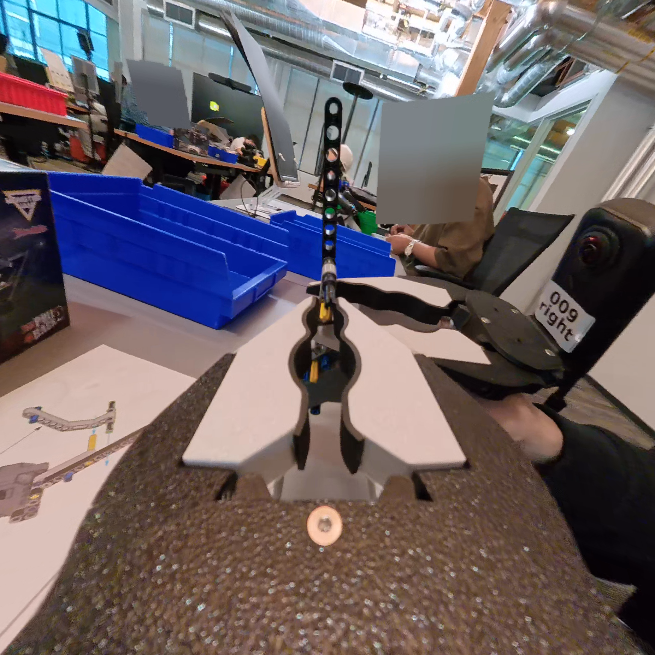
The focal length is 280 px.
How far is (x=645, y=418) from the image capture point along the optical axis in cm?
214.3

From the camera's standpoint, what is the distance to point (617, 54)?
7.840ft

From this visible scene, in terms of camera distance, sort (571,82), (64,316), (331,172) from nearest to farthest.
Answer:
(331,172), (64,316), (571,82)

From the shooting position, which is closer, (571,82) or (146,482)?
(146,482)

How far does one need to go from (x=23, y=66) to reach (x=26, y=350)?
602.3 cm

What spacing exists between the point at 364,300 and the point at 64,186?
45.8 centimetres

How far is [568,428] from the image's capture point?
0.789 feet

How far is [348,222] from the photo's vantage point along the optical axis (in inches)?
54.27

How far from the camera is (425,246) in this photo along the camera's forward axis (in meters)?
1.09

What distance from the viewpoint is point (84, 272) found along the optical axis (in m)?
0.35

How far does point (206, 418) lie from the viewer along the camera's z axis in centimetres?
7.4

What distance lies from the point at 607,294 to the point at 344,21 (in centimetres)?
609.8

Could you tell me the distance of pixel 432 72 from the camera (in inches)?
182.24

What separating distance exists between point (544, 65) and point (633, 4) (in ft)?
3.46

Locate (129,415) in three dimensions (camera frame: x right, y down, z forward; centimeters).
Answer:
(-15.4, 6.9, 22.0)

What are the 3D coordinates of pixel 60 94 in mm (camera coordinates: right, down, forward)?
(-1381, -1204, 1476)

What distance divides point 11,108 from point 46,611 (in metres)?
2.07

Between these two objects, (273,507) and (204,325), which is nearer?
(273,507)

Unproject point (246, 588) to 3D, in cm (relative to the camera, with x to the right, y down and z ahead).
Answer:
(-1.2, 3.9, 4.2)

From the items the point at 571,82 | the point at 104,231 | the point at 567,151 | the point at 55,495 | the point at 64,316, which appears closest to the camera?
the point at 55,495

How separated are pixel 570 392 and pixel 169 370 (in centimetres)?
306.4

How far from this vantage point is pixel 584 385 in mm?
2612
